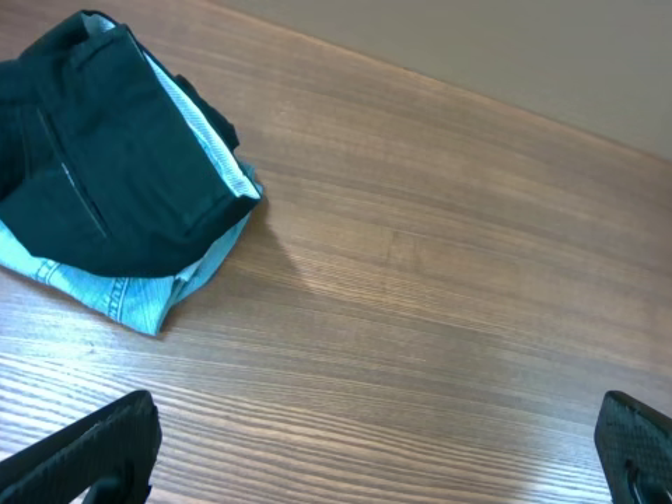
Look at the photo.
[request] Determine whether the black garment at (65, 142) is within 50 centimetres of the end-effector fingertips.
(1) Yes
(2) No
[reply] 1
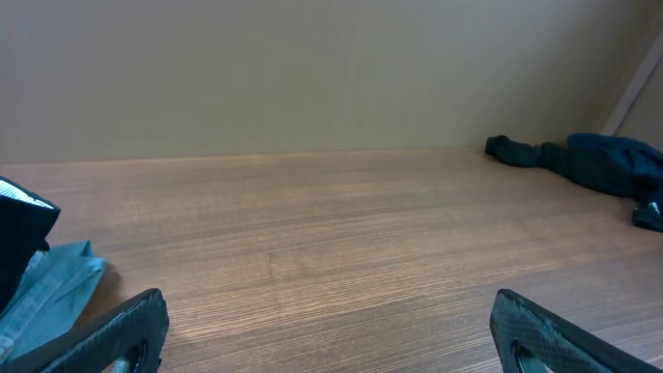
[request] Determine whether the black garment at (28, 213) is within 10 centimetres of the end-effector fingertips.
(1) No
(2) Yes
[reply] 1
